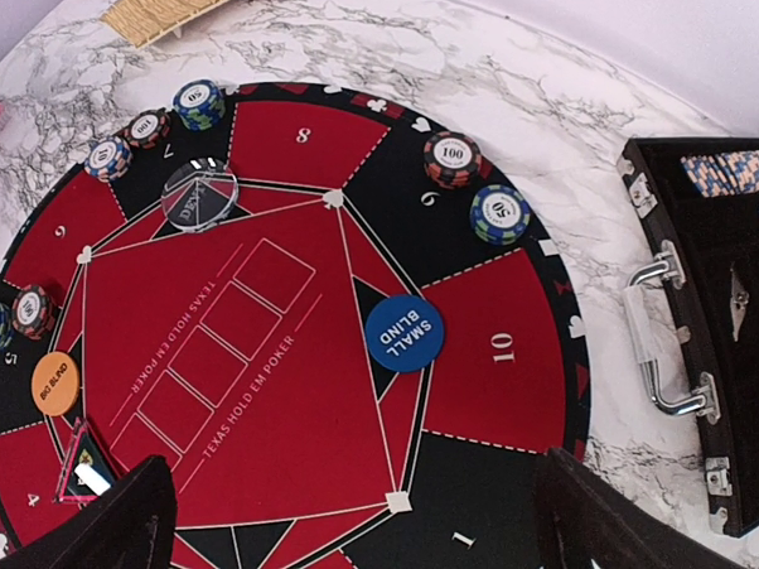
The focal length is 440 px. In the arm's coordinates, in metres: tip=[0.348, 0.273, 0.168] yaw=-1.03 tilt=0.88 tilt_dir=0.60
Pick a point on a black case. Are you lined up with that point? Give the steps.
Black case: at (716, 234)
Going straight down, the gripper lands at: (372, 461)
Error right in the picture ≈ 0.273 m
Error up in the picture ≈ 0.130 m
Picture right, in the arm's axes = (cos(yaw), sin(yaw)) = (cos(-1.03), sin(-1.03)) = (0.515, -0.857)
Picture up, in the arm's axes = (-sin(yaw), cos(yaw)) = (0.857, 0.515)
Move = error right * picture right + error up * picture up = 0.273 * (0.515, -0.857) + 0.130 * (0.857, 0.515) = (0.252, -0.167) m
Target = tip + move = (0.348, 0.273) + (0.252, -0.167) = (0.600, 0.106) m
Distance to move = sqrt(0.252^2 + (-0.167)^2) = 0.302 m
Lined up (within 0.02 m)? 0.302 >= 0.02, so no
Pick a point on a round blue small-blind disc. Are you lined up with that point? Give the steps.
Round blue small-blind disc: at (405, 332)
Going straight down, the gripper lands at: (372, 461)
Error right in the picture ≈ 0.022 m
Error up in the picture ≈ 0.078 m
Picture right, in the arm's axes = (cos(yaw), sin(yaw)) = (cos(-1.03), sin(-1.03)) = (0.515, -0.857)
Picture up, in the arm's axes = (-sin(yaw), cos(yaw)) = (0.857, 0.515)
Move = error right * picture right + error up * picture up = 0.022 * (0.515, -0.857) + 0.078 * (0.857, 0.515) = (0.078, 0.021) m
Target = tip + move = (0.348, 0.273) + (0.078, 0.021) = (0.426, 0.294) m
Distance to move = sqrt(0.078^2 + 0.021^2) = 0.081 m
Lined up (within 0.02 m)? 0.081 >= 0.02, so no
